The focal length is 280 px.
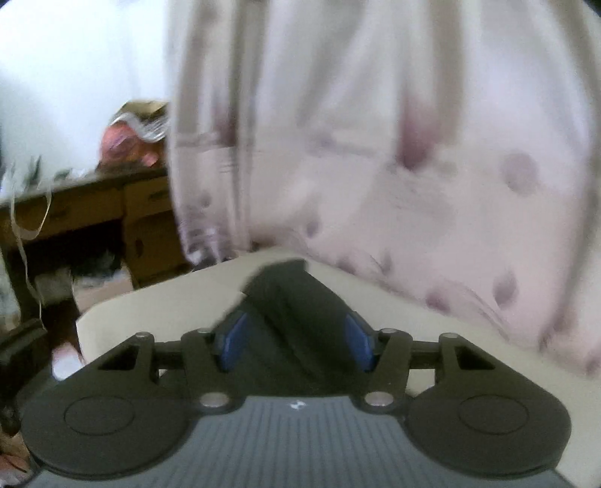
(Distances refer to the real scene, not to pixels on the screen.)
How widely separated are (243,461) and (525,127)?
47.0 centimetres

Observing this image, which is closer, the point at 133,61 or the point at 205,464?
the point at 205,464

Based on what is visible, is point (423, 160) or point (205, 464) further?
point (423, 160)

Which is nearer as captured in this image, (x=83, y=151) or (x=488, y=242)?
(x=488, y=242)

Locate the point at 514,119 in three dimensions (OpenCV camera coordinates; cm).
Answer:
(31.2, -19.5, 28.6)

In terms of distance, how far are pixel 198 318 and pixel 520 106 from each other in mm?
686

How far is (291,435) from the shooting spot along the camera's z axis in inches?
1.87

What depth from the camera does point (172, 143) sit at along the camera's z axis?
961 millimetres

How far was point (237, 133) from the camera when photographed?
0.74 m

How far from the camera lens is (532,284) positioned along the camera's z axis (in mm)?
336

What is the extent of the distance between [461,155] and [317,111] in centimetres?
34.1

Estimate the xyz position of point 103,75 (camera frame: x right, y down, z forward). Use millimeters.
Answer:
(-1031, -935, 976)

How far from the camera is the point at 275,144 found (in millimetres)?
652

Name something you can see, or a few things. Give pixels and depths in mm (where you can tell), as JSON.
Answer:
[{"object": "dark garment", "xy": [288, 300]}, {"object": "table", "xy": [150, 312], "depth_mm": 544}, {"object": "brown wooden desk", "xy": [74, 211], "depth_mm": 783}]

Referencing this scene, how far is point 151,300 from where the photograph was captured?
580 mm

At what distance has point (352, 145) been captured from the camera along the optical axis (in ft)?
1.76

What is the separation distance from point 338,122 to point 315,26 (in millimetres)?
264

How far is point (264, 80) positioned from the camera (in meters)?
0.62
